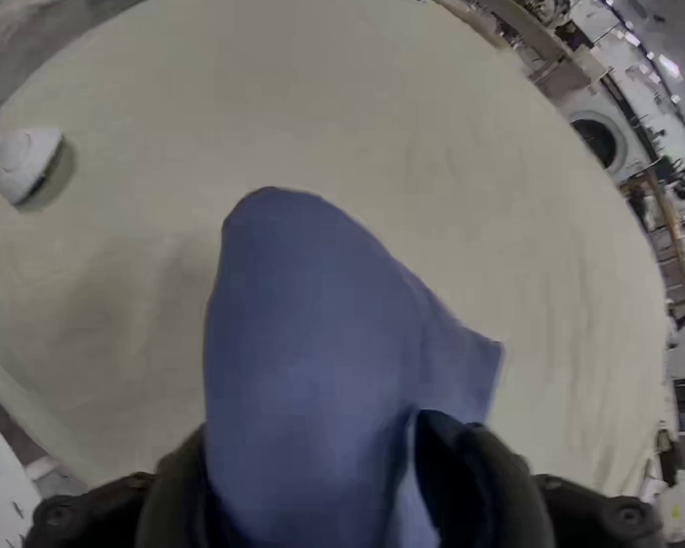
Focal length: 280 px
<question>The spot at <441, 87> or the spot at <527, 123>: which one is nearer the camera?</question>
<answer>The spot at <441, 87></answer>
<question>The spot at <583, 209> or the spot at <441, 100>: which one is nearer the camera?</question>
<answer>The spot at <441, 100></answer>
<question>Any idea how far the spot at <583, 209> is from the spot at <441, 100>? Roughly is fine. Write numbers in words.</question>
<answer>Forty-one centimetres</answer>
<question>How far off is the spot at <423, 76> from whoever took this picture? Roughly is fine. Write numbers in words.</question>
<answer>Thirty-three centimetres</answer>
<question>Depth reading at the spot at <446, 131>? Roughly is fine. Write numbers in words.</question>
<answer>Thirty centimetres</answer>
